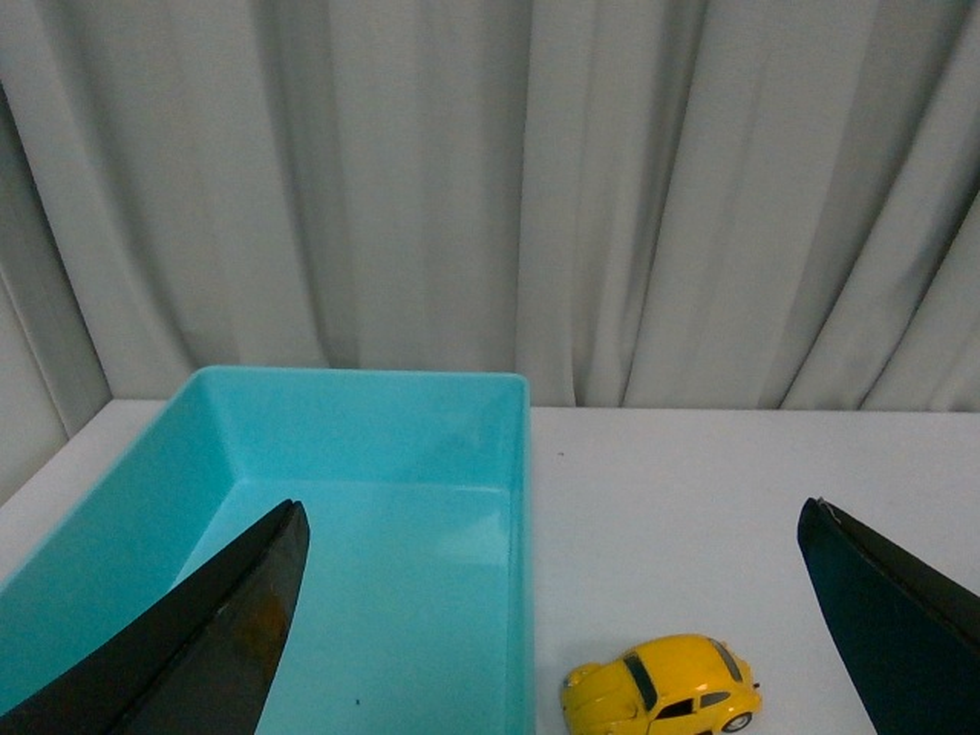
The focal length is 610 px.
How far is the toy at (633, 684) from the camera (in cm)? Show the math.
Real size ≈ 9.9 cm
Edges: (564, 684), (755, 684)
Size in the image = 755 - 564 = 191 px
Depth = focal length · real size / size in the image = 610 · 9.9 / 191 = 31.6 cm
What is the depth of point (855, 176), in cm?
46.9
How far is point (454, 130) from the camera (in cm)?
43.8
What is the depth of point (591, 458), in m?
0.52
